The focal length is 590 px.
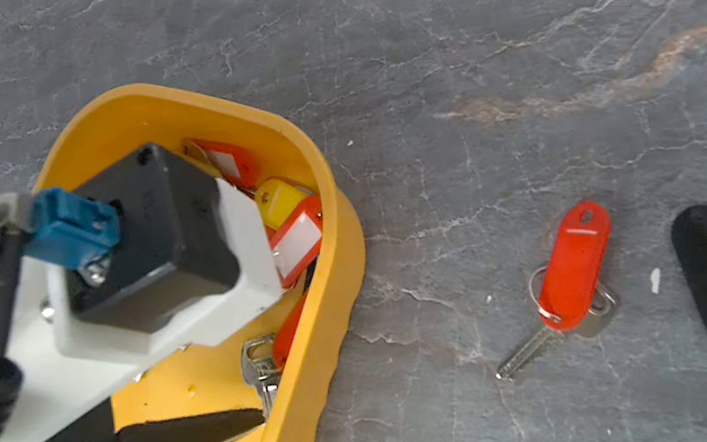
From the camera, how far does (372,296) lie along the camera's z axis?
0.273 metres

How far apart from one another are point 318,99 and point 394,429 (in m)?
0.155

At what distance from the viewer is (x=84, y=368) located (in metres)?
0.147

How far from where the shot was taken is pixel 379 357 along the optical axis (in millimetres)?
266

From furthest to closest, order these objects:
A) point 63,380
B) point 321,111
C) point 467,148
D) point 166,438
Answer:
point 321,111, point 467,148, point 166,438, point 63,380

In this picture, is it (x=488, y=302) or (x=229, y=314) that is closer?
(x=229, y=314)

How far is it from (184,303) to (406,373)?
0.142 meters

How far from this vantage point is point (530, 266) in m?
0.250

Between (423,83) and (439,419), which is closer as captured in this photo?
(439,419)

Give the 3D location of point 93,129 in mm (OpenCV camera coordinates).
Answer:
(-129, -43, 283)

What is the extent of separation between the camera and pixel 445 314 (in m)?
0.259

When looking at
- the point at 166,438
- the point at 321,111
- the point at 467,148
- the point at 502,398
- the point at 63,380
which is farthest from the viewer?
the point at 321,111

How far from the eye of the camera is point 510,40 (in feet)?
0.895

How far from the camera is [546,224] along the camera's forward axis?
25.1cm

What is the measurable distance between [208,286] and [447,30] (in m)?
0.199

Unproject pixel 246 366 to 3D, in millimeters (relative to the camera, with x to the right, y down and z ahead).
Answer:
(-51, 63, 281)

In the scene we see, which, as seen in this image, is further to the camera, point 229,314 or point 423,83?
point 423,83

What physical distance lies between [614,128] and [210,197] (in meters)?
0.181

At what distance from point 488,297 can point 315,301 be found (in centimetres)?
8.0

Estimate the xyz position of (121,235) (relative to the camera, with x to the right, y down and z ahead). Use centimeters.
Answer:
(-5.3, 0.3, 13.1)

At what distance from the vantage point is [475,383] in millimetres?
248

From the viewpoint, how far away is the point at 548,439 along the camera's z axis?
0.234 m
